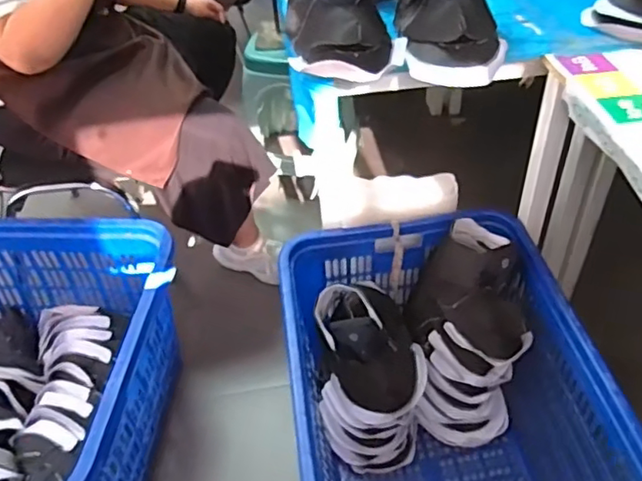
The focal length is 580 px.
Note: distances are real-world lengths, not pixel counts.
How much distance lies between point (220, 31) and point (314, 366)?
38.70 inches

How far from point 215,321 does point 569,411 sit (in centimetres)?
91.9

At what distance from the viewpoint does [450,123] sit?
7.133 ft

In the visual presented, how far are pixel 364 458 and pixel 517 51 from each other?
857 millimetres

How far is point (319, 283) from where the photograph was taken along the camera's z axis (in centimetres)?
123.4

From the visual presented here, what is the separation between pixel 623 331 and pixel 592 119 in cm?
83.7

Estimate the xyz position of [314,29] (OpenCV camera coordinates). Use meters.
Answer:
(-0.009, -0.351, 0.938)

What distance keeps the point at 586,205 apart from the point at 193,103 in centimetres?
89.7

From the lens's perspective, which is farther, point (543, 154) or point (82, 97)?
point (82, 97)

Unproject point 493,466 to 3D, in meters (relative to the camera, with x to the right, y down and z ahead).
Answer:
(0.363, 0.469, 1.235)

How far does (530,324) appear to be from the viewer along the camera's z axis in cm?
114.2

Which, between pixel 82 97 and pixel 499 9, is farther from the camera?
pixel 82 97

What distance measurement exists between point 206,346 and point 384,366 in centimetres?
64.1

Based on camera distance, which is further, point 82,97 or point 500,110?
point 500,110

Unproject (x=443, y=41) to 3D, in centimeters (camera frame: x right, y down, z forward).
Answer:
(19.9, -32.2, 90.4)

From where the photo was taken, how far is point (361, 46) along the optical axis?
0.89 metres

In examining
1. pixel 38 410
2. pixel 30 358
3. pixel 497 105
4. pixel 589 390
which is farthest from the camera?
pixel 497 105

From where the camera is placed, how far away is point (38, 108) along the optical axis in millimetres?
1196

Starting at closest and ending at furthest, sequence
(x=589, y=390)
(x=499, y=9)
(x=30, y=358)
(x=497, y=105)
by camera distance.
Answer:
(x=589, y=390), (x=499, y=9), (x=30, y=358), (x=497, y=105)

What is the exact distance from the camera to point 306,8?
0.94 metres

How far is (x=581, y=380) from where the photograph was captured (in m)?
0.98

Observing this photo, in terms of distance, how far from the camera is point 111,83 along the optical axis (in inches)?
48.75

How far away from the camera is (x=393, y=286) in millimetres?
1289
